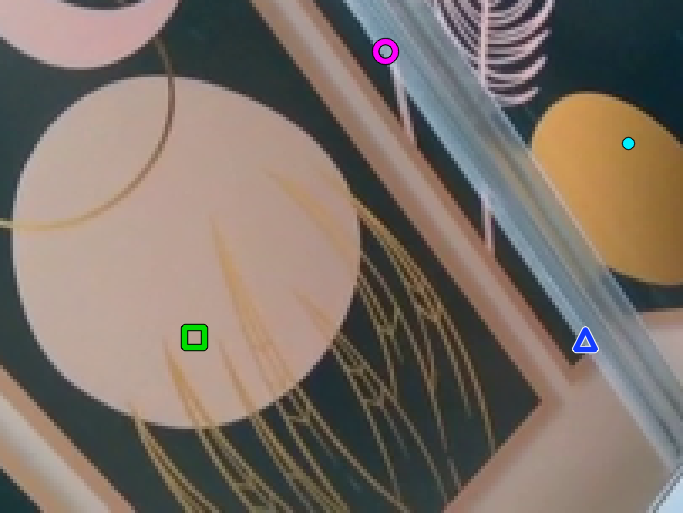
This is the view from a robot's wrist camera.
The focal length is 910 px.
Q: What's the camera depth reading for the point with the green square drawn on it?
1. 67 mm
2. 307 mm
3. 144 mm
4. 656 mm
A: 4
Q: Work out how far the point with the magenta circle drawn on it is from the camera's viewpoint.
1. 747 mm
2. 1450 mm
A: 1
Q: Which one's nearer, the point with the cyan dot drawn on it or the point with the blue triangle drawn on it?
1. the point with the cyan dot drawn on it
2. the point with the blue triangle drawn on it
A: 1
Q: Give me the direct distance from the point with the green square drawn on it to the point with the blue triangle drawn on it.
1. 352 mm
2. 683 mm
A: 1
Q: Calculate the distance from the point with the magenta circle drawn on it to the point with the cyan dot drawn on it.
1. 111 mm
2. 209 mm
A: 2
